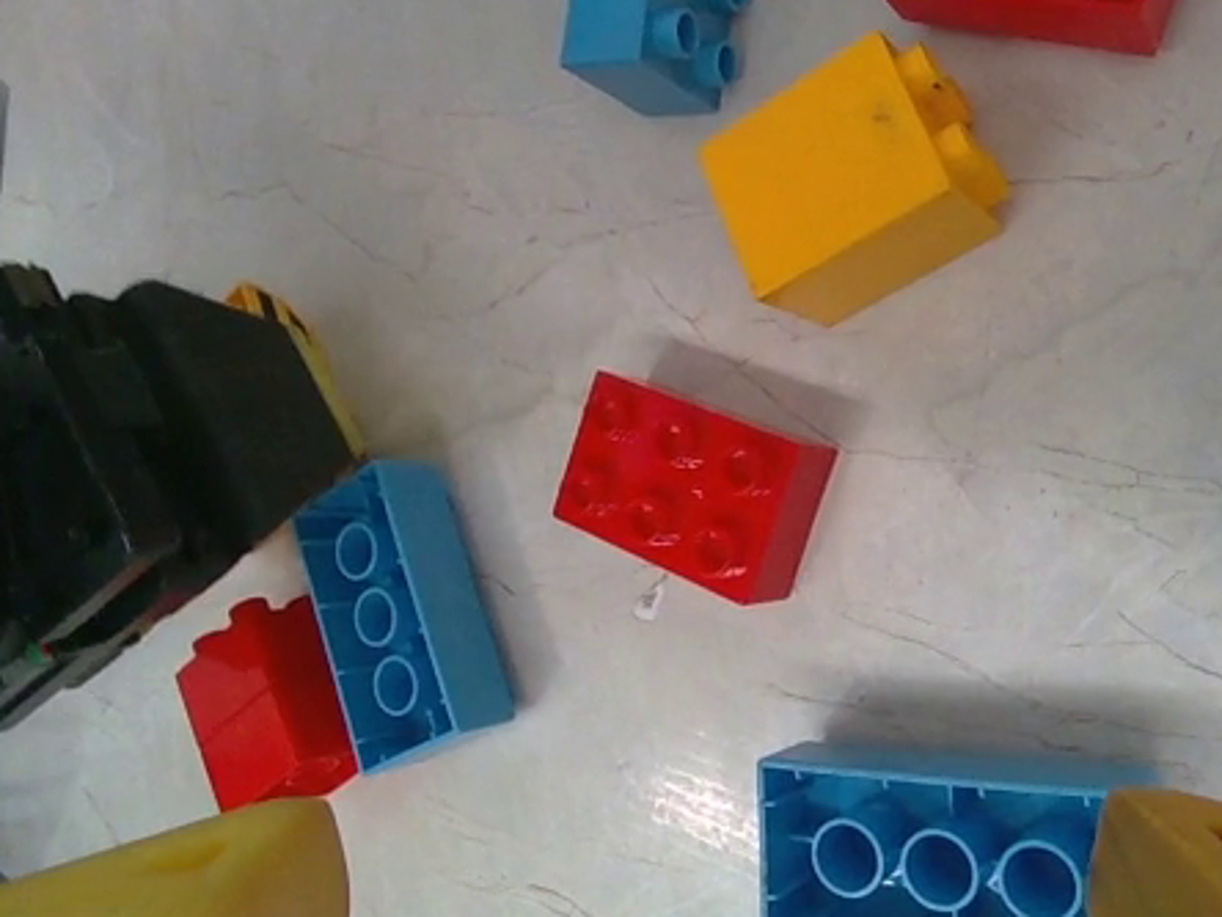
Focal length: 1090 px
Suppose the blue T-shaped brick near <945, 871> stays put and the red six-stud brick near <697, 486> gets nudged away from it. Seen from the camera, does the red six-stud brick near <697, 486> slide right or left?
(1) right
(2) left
2
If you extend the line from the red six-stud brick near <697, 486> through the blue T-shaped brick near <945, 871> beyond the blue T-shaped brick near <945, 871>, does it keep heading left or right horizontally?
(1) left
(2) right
2
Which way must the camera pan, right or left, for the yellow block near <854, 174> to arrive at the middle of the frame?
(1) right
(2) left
1
